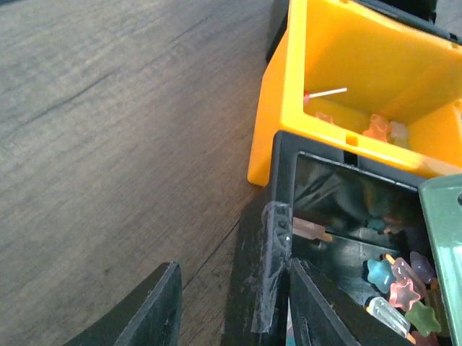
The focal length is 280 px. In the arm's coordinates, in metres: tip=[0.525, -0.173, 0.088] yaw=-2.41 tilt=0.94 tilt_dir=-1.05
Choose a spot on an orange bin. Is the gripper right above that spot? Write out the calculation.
Orange bin: pixel (400, 71)
Spot straight below the gripper: (201, 295)
Offset right in the image ≈ 0.136 m
Offset up in the image ≈ 0.153 m
Image right, in the arm's axes = (cos(yaw), sin(yaw)) = (cos(-2.41), sin(-2.41)) = (-0.744, -0.668)
Image up, in the arm's axes = (-sin(yaw), cos(yaw)) = (0.668, -0.744)
Move = offset right · image right + offset up · image up = 0.136 · (-0.744, -0.668) + 0.153 · (0.668, -0.744) = (0.001, -0.205) m
Target = tip + move = (0.525, -0.173) + (0.001, -0.205) = (0.526, -0.378) m
Distance to move = √(0.001² + (-0.205)²) = 0.205 m
Lined up (within 0.02 m)? 0.205 ≥ 0.02, so no
